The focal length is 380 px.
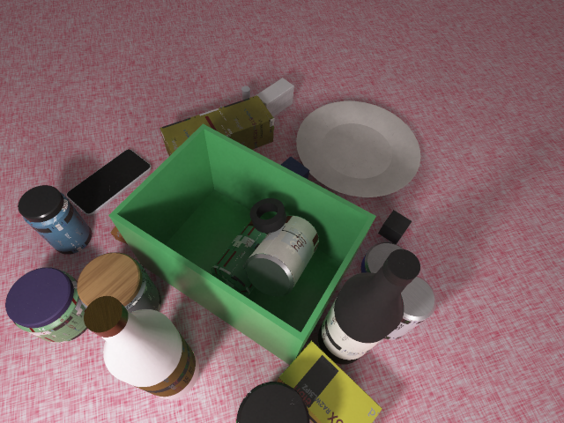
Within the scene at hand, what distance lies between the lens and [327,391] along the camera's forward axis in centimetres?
49.7

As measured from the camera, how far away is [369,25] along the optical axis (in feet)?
3.41

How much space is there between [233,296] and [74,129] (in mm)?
574

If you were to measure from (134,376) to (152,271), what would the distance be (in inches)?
10.63

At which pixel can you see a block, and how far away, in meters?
(278, 96), 0.804 meters

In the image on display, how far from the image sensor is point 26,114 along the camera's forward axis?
810 mm

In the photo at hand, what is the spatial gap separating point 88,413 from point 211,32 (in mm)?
880

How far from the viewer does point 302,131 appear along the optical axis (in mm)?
804

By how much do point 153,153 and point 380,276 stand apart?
0.57 meters

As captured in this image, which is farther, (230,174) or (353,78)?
(353,78)

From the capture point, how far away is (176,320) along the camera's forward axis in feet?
1.99

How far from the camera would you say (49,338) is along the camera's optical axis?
1.797ft

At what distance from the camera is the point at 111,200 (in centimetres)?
70.8

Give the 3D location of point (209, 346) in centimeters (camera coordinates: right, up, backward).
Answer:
(-11.2, -20.9, -58.8)

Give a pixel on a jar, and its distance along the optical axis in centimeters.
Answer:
(55, 218), 56.7 centimeters

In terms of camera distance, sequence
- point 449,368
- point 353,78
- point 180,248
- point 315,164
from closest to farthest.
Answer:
1. point 449,368
2. point 180,248
3. point 315,164
4. point 353,78

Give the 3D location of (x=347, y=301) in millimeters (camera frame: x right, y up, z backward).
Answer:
(74, -102, -430)

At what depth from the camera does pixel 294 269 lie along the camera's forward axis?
0.51 m

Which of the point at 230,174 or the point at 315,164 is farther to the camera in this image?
the point at 315,164
